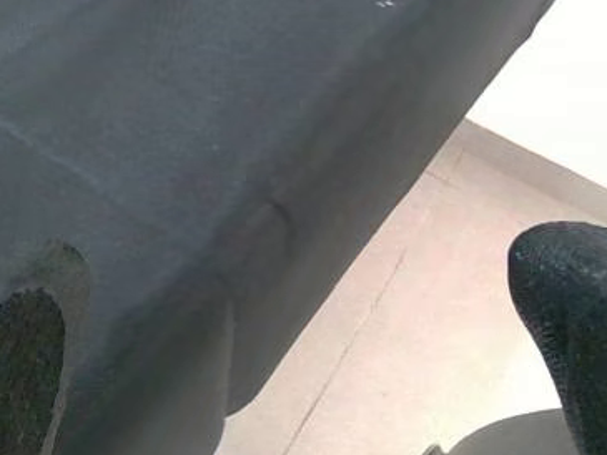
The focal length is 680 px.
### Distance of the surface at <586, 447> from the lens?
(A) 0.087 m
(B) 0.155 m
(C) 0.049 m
A

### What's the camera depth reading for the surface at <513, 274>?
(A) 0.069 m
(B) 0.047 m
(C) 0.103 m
C

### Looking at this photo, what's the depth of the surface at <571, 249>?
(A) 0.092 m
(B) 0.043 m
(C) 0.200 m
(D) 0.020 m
A

